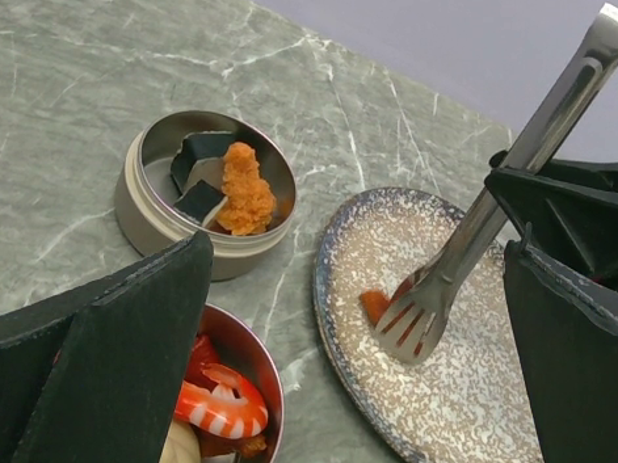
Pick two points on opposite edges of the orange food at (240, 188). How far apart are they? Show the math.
Actual size ≈ 3.5 cm
Opposite edges: (222, 186), (271, 193)
Size in the image = √((271 - 222)² + (193 - 186)²) = 49 px
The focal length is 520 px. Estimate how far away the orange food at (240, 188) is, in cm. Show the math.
Depth = focal length × actual size / size in the image = 520 × 3.5 / 49 = 37.1 cm
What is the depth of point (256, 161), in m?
0.360
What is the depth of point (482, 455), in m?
0.376
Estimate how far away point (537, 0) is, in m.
0.665
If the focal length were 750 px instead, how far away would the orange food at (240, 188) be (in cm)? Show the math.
Depth = focal length × actual size / size in the image = 750 × 3.5 / 49 = 53.6 cm
